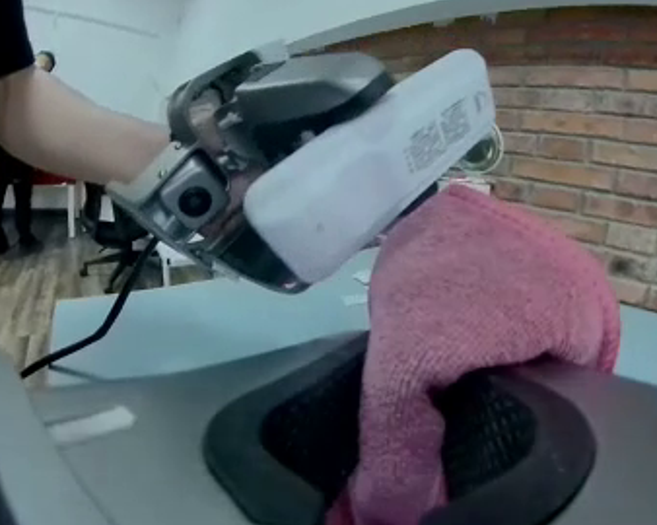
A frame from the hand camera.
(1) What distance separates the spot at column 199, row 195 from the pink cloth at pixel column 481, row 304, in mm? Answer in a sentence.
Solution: The distance separating the spot at column 199, row 195 and the pink cloth at pixel column 481, row 304 is roughly 148 mm.
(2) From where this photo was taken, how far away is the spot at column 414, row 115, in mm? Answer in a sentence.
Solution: The spot at column 414, row 115 is at a depth of 100 mm.
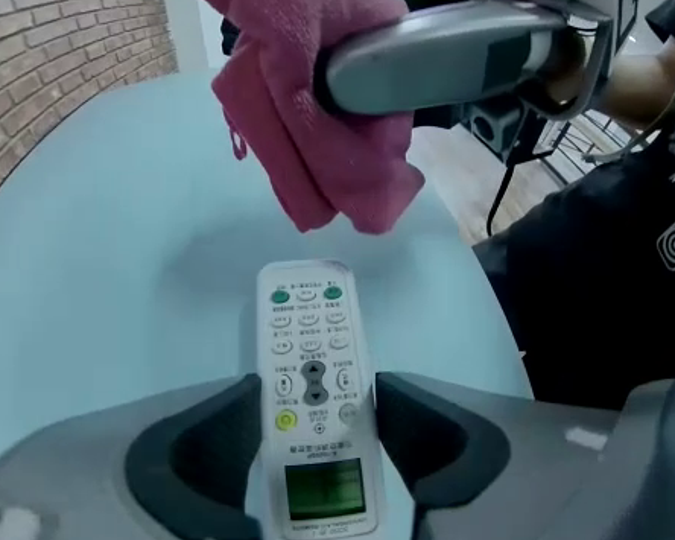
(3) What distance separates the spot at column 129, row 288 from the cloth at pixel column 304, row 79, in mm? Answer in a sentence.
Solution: The distance separating the spot at column 129, row 288 and the cloth at pixel column 304, row 79 is roughly 183 mm.
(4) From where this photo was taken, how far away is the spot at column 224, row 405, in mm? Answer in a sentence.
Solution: The spot at column 224, row 405 is at a depth of 59 mm.
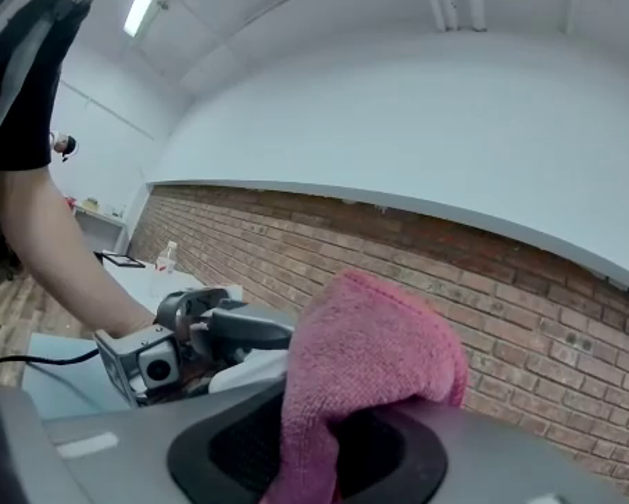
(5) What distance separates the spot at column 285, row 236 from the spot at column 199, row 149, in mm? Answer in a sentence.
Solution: The distance separating the spot at column 285, row 236 and the spot at column 199, row 149 is roughly 1634 mm.
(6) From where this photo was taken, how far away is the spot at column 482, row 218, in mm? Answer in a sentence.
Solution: The spot at column 482, row 218 is at a depth of 543 mm.
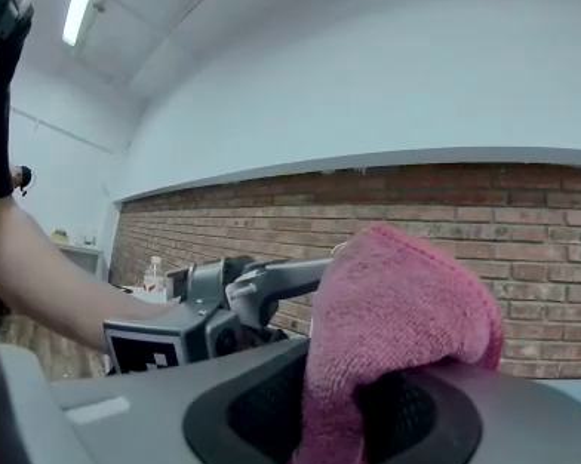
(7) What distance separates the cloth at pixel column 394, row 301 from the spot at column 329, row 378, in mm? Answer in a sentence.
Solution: The distance separating the cloth at pixel column 394, row 301 and the spot at column 329, row 378 is roughly 40 mm.
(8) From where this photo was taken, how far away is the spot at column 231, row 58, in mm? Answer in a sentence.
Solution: The spot at column 231, row 58 is at a depth of 1717 mm.
